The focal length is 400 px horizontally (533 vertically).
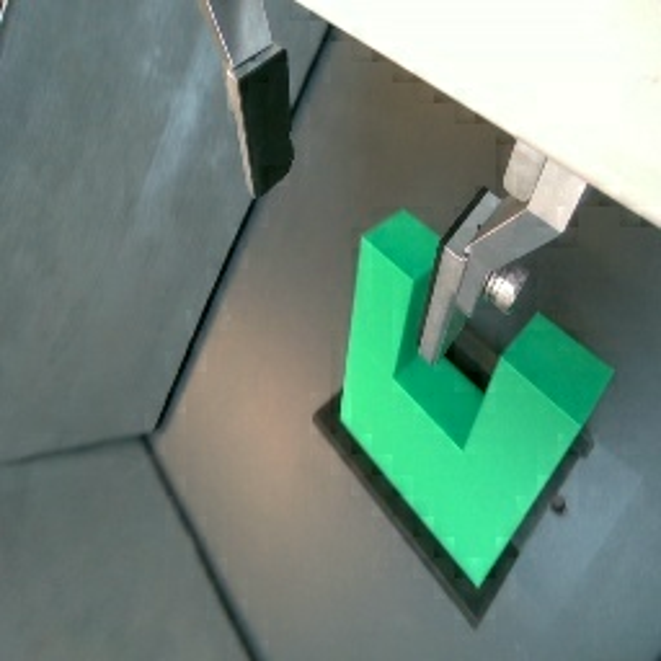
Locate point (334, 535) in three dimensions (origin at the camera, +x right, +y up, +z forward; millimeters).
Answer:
(8, -105, 273)

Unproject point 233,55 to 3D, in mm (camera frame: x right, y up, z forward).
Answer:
(-28, 65, 126)

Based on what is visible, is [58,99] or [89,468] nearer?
[58,99]

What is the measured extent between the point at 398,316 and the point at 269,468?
17.2 cm

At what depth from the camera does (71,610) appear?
305 mm

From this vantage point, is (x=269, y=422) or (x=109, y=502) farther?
(x=109, y=502)

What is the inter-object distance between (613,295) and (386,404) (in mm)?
124

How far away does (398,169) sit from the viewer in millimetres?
275

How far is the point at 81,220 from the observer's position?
0.33 meters

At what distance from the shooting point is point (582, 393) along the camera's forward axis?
0.445 ft

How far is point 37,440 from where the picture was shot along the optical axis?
14.37 inches

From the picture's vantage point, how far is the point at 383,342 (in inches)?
7.48

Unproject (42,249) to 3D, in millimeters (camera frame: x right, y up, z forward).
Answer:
(-233, 50, 331)

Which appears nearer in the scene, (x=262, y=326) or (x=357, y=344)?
(x=357, y=344)

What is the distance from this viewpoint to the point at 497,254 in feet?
0.33

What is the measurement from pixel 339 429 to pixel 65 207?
0.26 metres

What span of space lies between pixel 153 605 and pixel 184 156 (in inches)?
10.49

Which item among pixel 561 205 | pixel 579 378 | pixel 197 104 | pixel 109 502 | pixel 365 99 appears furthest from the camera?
pixel 109 502

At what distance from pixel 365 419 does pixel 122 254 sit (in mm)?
239

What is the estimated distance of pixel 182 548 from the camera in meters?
0.33

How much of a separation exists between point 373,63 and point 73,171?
24.4 centimetres

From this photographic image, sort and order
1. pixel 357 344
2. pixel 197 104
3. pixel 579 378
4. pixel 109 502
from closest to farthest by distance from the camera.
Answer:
1. pixel 579 378
2. pixel 357 344
3. pixel 197 104
4. pixel 109 502

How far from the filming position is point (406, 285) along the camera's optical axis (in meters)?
0.17
